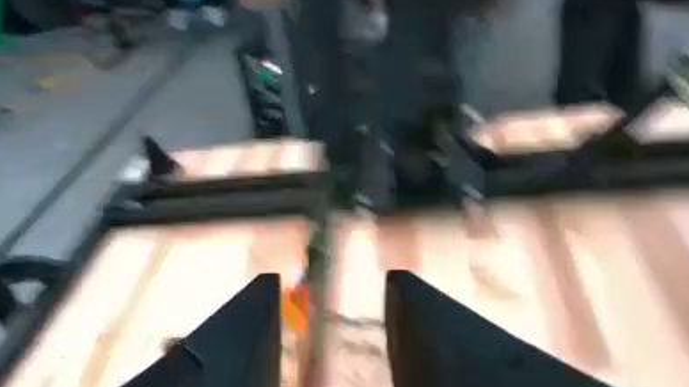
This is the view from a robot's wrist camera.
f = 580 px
the surface at (x=677, y=265) distance from lens: 0.489 metres
closest to lens, the surface at (x=199, y=114) or the surface at (x=578, y=165): the surface at (x=578, y=165)
camera depth of the surface at (x=256, y=173): 0.702 metres
camera depth of the surface at (x=208, y=82): 3.475 metres
lens-to-surface at (x=480, y=284) distance: 0.501 metres
camera-to-surface at (x=87, y=98) distance: 3.601 metres
